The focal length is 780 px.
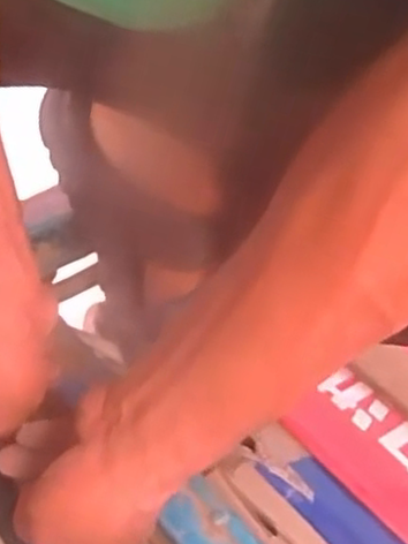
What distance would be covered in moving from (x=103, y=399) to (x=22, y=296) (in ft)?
0.23

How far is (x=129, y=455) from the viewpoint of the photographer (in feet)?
1.17

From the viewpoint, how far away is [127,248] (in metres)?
0.58

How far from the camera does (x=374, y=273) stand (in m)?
0.30

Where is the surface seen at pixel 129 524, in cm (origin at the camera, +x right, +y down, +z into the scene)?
(-3.5, 11.9, 36.3)

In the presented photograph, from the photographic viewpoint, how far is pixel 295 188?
0.33 meters

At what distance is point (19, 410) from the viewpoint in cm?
42.8

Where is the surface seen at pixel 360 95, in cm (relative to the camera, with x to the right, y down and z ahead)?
(5.9, -6.8, 31.6)

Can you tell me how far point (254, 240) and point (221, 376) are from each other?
0.06m

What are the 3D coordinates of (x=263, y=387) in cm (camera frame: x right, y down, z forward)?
(2.3, 4.8, 32.7)

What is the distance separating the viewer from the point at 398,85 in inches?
11.75

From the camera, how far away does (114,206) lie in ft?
1.89

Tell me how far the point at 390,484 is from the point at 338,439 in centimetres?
4.5

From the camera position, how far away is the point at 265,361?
1.067 feet

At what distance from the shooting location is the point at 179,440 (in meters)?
0.35

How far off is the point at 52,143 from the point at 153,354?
0.26 m
